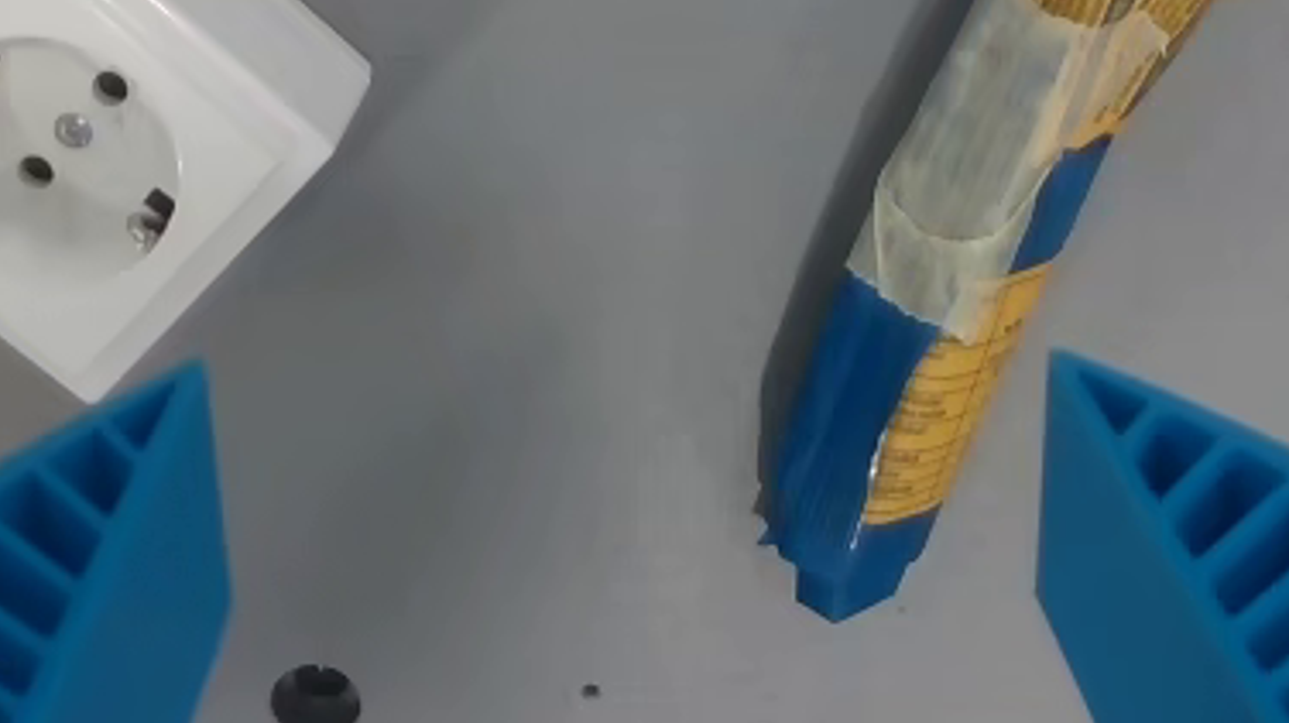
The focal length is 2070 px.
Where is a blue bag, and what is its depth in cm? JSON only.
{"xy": [1019, 186], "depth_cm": 32.9}
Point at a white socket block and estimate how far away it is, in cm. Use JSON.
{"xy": [73, 104], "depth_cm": 32.2}
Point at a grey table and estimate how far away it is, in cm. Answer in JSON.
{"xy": [649, 70], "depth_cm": 35.5}
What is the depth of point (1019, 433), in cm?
38.6
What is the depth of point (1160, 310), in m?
0.375
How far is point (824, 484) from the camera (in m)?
0.358
